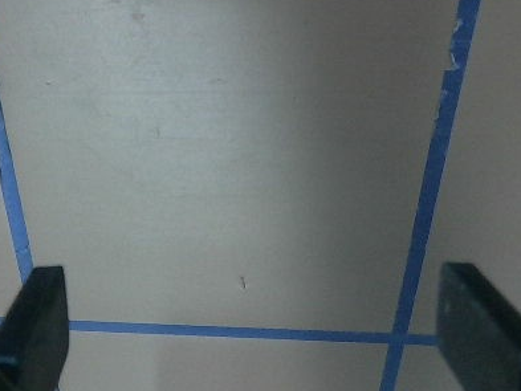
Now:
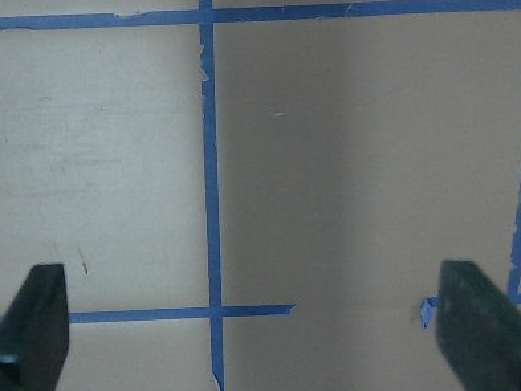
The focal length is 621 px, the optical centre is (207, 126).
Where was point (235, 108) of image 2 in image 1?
[485, 108]
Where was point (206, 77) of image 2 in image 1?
[454, 65]
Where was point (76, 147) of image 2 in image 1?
[252, 145]
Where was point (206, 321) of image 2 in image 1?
[383, 347]
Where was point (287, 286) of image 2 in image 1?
hidden
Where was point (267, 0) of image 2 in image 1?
out of view
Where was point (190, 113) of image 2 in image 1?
[419, 111]
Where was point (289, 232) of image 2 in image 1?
[517, 262]
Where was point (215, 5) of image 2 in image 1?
out of view
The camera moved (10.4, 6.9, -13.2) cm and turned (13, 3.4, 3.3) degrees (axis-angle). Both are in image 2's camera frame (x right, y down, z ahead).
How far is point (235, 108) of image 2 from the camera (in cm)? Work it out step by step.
In image 1: (485, 108)
Lens distortion: small
With the camera's turn undone = (485, 108) rotated by (-13, -3.4, -3.3) degrees = (448, 234)
Disparity in x = 448 - 235 = 213 px
Pixels from centre = 448 - 207 = 241 px
Depth = (focal length × move right - pixels from centre × move ahead) / disparity = (621 × 10.4 - 241 × (-13.2)) / 213 = (6458.4 - (-3181.2)) / 213 = 9639.6 / 213 = 45.3 cm
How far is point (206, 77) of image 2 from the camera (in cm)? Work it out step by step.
In image 1: (454, 65)
Lens distortion: small
With the camera's turn undone = (454, 65) rotated by (-13, -3.4, -3.3) degrees = (413, 193)
Disparity in x = 413 - 206 = 207 px
Pixels from centre = 413 - 207 = 206 px
Depth = (focal length × move right - pixels from centre × move ahead) / disparity = (621 × 10.4 - 206 × (-13.2)) / 207 = (6458.4 - (-2719.2)) / 207 = 9177.6 / 207 = 44.3 cm
